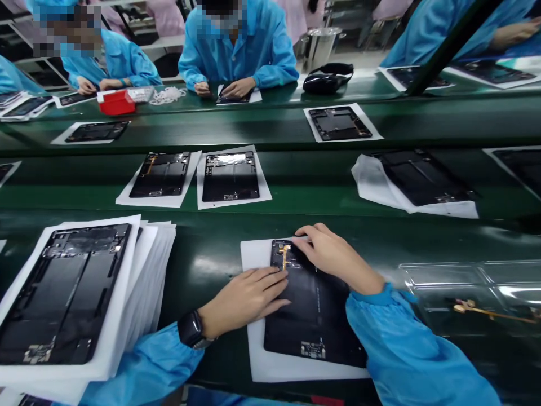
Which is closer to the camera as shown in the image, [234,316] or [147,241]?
[234,316]

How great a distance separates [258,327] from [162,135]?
2.693 feet

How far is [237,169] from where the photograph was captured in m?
0.518

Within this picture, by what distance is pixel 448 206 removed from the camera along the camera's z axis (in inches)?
17.88

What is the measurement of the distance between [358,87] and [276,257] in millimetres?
983

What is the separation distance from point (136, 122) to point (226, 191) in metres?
0.649

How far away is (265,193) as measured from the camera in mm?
465

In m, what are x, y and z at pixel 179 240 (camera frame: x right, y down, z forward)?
(-0.209, 0.115, 0.373)

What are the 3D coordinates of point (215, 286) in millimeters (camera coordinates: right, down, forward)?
(-108, 217, 327)

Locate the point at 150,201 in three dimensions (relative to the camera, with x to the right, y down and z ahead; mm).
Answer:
(-337, -7, 445)

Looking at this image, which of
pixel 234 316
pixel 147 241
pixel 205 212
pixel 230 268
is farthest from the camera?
pixel 205 212

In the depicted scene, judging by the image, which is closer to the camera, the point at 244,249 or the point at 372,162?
the point at 244,249

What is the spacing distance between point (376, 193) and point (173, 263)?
20.22 inches

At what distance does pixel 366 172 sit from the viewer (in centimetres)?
50.9

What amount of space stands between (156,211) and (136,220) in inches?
6.21

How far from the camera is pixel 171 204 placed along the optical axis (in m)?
0.441

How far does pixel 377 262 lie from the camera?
38.5 centimetres

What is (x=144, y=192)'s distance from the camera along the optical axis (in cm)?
46.1

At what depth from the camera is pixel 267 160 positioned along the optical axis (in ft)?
1.774

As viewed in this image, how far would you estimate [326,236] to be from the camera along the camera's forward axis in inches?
12.19

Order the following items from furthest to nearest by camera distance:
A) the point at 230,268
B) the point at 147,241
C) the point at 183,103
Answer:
the point at 183,103 > the point at 230,268 > the point at 147,241

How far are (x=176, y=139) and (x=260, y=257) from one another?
615 millimetres

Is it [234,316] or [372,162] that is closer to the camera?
[234,316]
